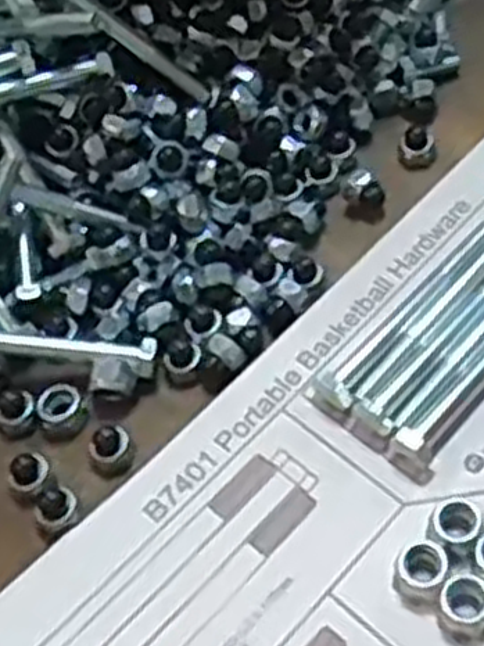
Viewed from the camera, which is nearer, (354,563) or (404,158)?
(354,563)

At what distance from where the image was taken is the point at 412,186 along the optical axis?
1.583 ft

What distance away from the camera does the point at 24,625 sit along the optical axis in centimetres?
37.9

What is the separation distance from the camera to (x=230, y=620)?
36.8 cm

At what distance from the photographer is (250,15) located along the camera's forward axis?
48.6cm

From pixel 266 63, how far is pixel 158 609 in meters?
0.244

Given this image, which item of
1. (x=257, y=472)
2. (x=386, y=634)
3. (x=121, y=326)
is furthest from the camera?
(x=121, y=326)

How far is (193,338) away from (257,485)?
0.244 feet

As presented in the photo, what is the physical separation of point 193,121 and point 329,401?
144 millimetres

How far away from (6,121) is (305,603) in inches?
10.10

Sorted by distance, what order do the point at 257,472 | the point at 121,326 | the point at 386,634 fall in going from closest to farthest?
the point at 386,634, the point at 257,472, the point at 121,326

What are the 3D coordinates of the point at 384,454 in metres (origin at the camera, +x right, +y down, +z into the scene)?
(0.053, 0.048, 0.392)

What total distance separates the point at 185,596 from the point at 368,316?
129 millimetres

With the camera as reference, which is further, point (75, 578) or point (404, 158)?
point (404, 158)

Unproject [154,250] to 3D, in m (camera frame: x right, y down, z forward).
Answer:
(-0.038, -0.032, 0.456)

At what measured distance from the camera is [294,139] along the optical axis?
0.482m

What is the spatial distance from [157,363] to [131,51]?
142 millimetres

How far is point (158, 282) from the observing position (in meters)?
0.460

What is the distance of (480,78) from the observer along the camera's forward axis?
51.1 cm

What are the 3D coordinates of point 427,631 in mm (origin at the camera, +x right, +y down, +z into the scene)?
(62, 101, 352)

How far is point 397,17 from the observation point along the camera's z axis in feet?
1.648

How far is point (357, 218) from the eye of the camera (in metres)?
0.473
